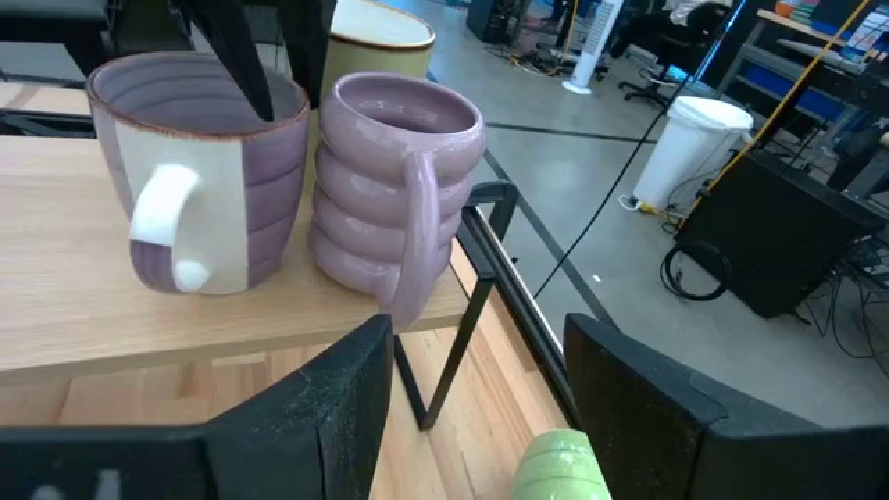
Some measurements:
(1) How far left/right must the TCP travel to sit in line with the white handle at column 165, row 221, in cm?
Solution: left: 11.4cm
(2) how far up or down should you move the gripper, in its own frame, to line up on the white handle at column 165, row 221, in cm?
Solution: up: 0.7cm
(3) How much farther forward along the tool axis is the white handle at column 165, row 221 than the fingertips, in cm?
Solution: 6.5cm
